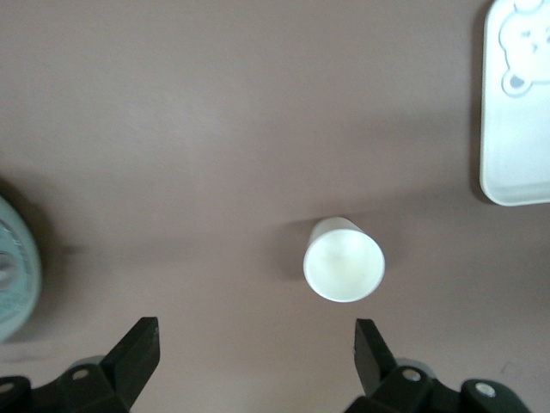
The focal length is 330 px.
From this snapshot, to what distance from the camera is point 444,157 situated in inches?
14.74

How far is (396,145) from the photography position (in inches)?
14.74

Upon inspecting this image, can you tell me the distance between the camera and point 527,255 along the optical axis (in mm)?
397

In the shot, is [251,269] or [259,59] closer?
[259,59]

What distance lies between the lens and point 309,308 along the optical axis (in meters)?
0.434

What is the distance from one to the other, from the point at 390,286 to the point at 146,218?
31.8cm

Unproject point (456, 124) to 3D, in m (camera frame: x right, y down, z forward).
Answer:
(0.197, -0.095, 0.364)

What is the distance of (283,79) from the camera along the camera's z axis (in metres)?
0.364

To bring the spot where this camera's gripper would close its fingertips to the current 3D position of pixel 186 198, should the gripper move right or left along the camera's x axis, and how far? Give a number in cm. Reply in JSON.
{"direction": "left", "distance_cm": 10.0}

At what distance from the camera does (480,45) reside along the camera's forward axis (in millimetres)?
343

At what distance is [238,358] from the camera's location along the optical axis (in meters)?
0.460

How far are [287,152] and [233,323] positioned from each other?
23.8cm

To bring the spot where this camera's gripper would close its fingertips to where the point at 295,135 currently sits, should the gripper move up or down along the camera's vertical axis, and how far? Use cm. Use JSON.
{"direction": "up", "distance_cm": 14.7}

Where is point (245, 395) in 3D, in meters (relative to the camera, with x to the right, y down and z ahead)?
(-0.047, 0.266, 0.476)

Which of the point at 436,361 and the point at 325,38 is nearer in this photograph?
the point at 325,38

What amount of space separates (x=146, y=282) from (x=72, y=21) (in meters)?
0.316

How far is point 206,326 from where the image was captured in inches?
17.72

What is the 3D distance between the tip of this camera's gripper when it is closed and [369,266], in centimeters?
20.0

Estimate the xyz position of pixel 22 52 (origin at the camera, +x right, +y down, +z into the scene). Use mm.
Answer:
(-287, -177, 373)

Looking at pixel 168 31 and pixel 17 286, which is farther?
pixel 17 286

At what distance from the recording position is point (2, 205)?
15.38 inches

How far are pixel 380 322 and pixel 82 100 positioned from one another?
45.4 cm

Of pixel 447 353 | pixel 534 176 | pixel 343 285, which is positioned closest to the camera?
pixel 343 285

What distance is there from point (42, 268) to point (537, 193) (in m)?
0.621

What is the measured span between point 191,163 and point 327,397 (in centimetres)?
37.1

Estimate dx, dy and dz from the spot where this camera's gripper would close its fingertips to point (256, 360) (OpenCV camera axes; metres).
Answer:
(-0.019, 0.146, 0.295)

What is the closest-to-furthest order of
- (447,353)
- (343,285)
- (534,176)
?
(343,285) → (534,176) → (447,353)
